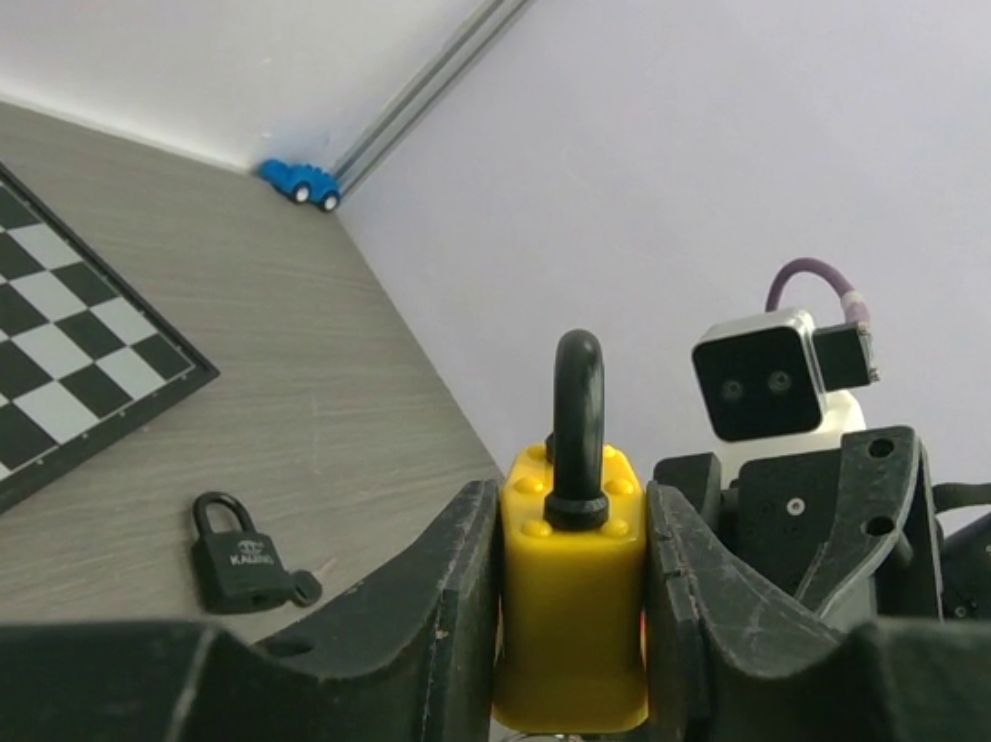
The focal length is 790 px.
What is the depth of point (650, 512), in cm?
12.8
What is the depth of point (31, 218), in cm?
55.3
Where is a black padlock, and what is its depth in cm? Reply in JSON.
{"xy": [245, 585], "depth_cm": 49.4}
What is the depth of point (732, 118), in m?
0.831
